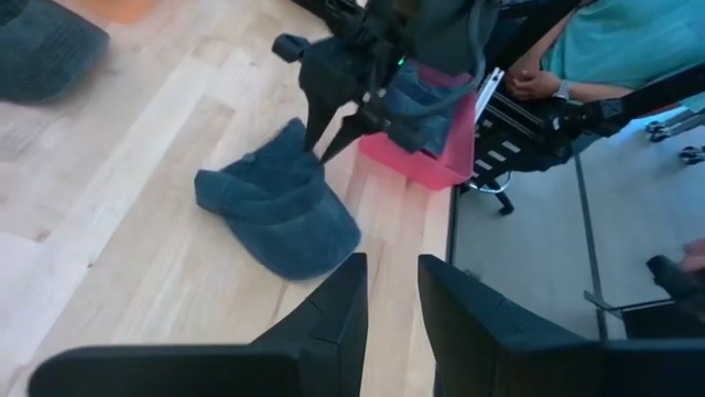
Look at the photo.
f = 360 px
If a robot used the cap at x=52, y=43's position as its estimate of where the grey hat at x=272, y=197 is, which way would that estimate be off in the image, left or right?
Left
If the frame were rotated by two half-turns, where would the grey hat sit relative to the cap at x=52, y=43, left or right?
Right
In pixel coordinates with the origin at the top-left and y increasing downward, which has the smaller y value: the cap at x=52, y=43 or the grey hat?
The cap
